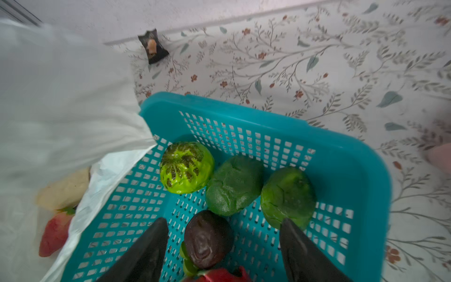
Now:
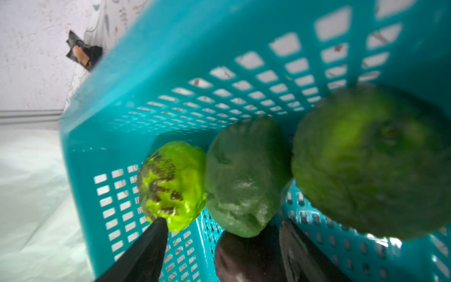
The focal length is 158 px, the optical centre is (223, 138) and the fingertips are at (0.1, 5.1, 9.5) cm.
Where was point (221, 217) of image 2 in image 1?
[218, 194]
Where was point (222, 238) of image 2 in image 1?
[202, 212]
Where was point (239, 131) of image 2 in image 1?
[247, 160]
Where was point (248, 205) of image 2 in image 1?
[238, 192]
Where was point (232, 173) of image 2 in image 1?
[239, 175]
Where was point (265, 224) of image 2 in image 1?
[237, 209]
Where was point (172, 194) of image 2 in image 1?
[194, 169]
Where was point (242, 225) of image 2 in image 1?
[228, 203]
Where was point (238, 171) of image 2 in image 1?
[242, 175]
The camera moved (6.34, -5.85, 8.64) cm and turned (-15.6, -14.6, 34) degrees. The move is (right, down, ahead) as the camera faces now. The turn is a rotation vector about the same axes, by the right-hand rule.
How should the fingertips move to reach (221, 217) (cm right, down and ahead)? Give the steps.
In image 1: (218, 194)
Lens distortion: small
Corrected for the turn = (218, 194) rotated by (15.6, 14.6, -34) degrees = (276, 134)
Disparity in y = 134 - 217 = -83 px
Pixels from centre = 134 - 138 = -4 px
Depth = (focal length · move down - pixels from centre · move ahead) / disparity = (158 · (-5.85) - (-4) · 8.64) / (-83) = (-924.3 - (-34.56)) / (-83) = -889.74 / (-83) = 10.7 cm
Right of the camera ≈ -0.1 cm
Down from the camera ≈ 5.0 cm
Offset = (right, down, depth) - fingertips = (-0.1, 5.0, 10.7) - (0.1, 5.1, 9.5) = (-0.2, -0.1, 1.2) cm
Between the fingers? maybe
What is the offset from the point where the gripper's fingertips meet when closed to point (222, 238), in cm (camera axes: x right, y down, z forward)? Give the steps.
In image 1: (202, 212)
Lens distortion: small
Corrected for the turn = (202, 212) rotated by (15.6, 14.6, -34) degrees = (271, 156)
Disparity in y = 156 - 238 = -82 px
Pixels from centre = 156 - 138 = 18 px
Depth = (focal length · move down - pixels from centre · move ahead) / disparity = (158 · (-5.85) - 18 · 8.64) / (-82) = (-924.3 - 155.52) / (-82) = -1079.82 / (-82) = 13.2 cm
Right of the camera ≈ -0.1 cm
Down from the camera ≈ 7.8 cm
Offset = (right, down, depth) - fingertips = (-0.1, 7.8, 13.2) - (0.1, 5.1, 9.5) = (-0.2, 2.7, 3.7) cm
Between the fingers? no
